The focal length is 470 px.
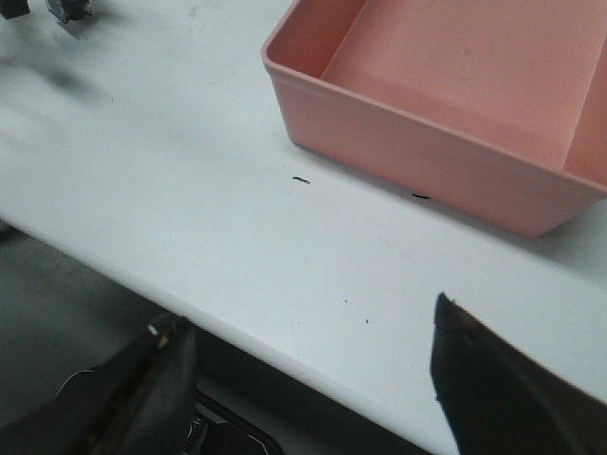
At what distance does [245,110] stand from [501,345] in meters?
0.36

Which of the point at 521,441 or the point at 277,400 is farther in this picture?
the point at 277,400

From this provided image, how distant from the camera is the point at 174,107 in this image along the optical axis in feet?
1.39

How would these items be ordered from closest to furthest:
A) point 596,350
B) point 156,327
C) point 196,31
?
1. point 156,327
2. point 596,350
3. point 196,31

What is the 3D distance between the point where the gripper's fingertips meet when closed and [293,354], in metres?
0.22

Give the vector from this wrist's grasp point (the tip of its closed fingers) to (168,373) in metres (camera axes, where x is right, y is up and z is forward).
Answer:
(-0.031, -0.001, -0.019)

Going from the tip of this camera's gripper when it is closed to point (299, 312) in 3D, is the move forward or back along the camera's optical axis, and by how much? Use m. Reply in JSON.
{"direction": "forward", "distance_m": 0.226}

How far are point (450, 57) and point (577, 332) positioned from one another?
0.834 feet

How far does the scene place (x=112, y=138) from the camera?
1.346ft

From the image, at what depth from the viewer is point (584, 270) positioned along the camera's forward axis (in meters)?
0.35

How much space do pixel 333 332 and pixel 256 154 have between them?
0.531ft

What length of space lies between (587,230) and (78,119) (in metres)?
0.43

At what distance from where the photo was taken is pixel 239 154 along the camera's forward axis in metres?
0.40

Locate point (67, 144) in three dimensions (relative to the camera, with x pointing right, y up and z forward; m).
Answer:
(-0.202, 0.063, 0.409)

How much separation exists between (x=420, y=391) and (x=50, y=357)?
1063 millimetres

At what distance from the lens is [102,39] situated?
0.46 m

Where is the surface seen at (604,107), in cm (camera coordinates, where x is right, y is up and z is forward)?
(23.2, 8.3, 35.9)

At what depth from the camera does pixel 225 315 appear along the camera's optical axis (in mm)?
344

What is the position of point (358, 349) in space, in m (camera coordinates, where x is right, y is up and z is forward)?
(0.041, -0.094, 0.330)

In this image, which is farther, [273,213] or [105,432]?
[273,213]

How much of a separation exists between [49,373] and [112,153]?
91.4cm

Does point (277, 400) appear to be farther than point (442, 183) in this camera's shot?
Yes

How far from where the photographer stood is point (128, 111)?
0.42 meters

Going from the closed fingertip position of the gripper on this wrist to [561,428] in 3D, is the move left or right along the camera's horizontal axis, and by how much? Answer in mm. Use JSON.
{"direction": "right", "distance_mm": 33}

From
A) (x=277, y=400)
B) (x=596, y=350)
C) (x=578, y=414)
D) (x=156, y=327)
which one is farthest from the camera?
(x=277, y=400)

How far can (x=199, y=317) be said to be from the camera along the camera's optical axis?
0.34 m

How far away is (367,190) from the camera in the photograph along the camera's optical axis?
381mm
